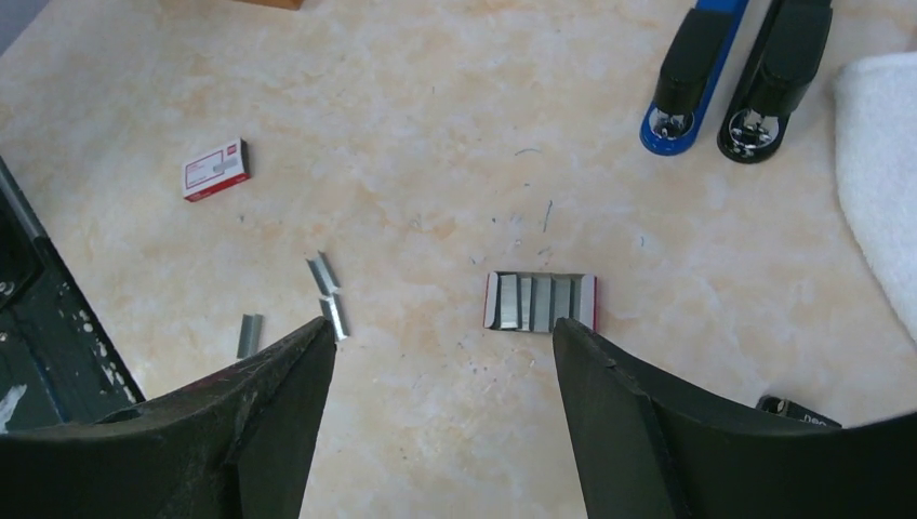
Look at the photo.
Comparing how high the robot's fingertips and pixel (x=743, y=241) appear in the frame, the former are lower.
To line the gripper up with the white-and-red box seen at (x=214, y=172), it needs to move 0.219 metres to the left.
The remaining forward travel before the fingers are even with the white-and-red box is 0.259 metres.
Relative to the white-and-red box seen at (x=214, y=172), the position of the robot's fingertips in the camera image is lower.
